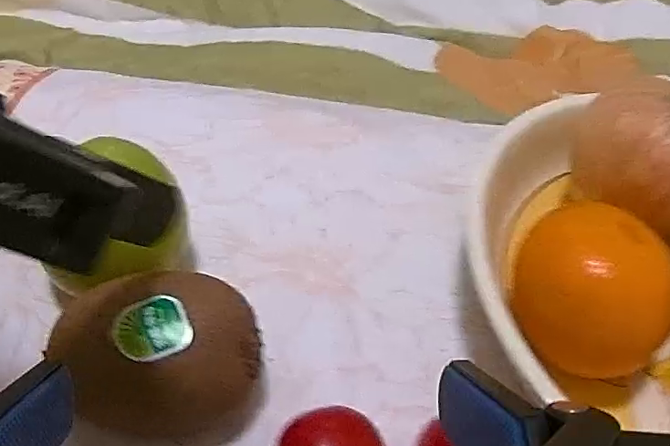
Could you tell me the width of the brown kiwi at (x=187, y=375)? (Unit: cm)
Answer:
6.2cm
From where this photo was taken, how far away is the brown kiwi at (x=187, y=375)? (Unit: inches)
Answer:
7.1in
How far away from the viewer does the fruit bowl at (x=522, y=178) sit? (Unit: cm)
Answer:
25.3cm
